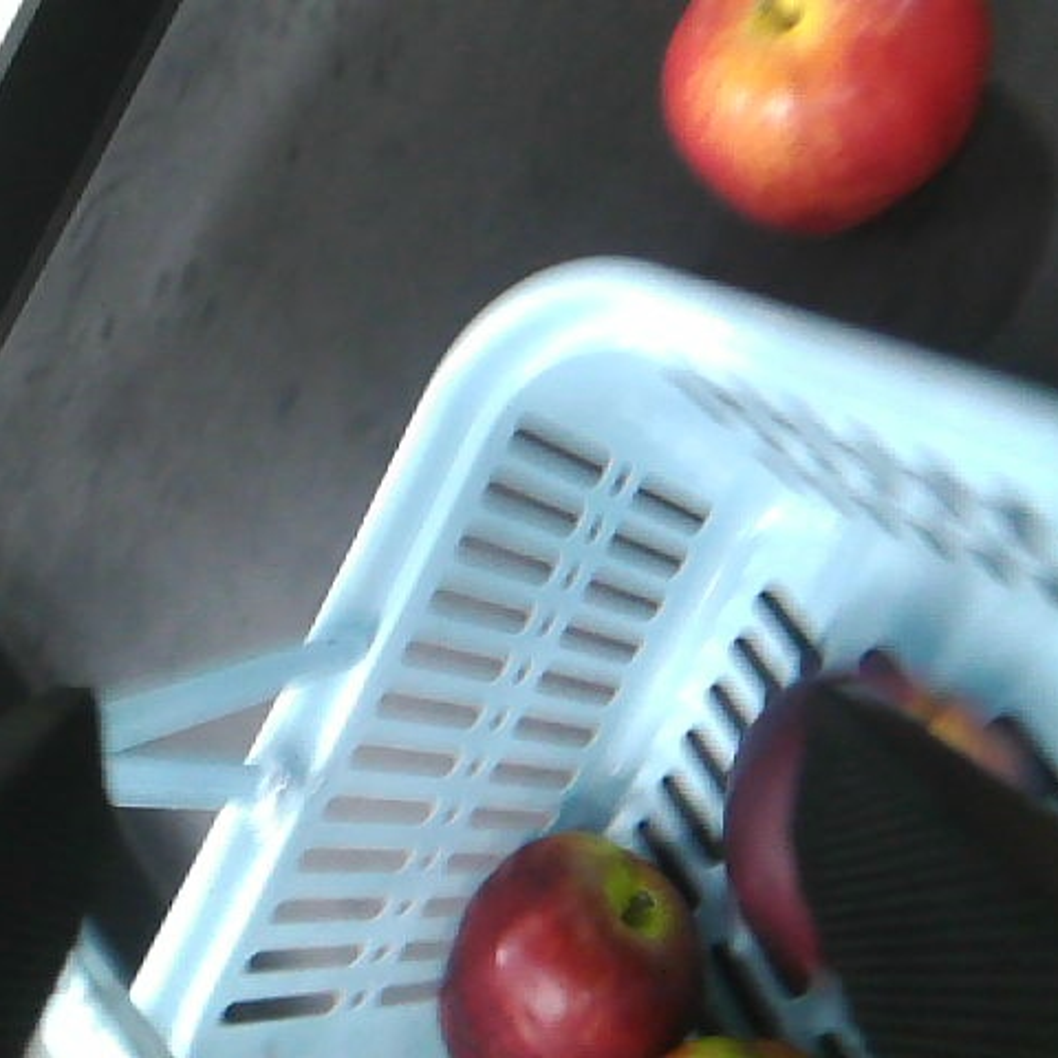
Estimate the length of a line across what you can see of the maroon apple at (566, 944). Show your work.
Real span: about 7.1 cm
Opposite edges: (455, 944), (697, 944)
Span in the image = 697 - 455 = 242 px
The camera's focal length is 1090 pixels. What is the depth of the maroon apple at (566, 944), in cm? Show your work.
Distance from the camera = focal length * real span / span in the image = 1090 * 7.1 / 242 = 32.0 cm
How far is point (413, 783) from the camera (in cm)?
31.9
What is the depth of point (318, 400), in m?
0.60
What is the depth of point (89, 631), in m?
0.70
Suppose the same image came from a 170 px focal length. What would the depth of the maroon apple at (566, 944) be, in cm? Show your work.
Distance from the camera = focal length * real span / span in the image = 170 * 7.1 / 242 = 5.0 cm
